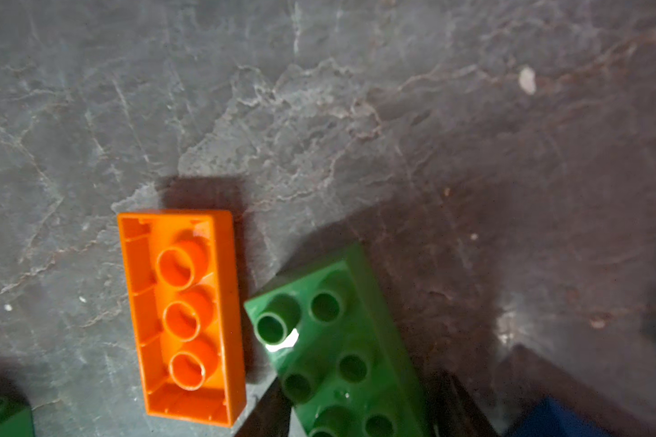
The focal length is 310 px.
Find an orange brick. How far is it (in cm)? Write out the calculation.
Location: (176, 246)
Edges: (174, 210), (192, 421)
Span in the image = sqrt((192 - 174)^2 + (421 - 210)^2) = 212 px
Actual span ≈ 6.5 cm
Depth = focal length * actual span / span in the image = 310 * 6.5 / 212 = 9.5 cm
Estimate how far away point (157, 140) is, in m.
0.099
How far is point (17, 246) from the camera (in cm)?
11.8
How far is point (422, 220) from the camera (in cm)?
8.9
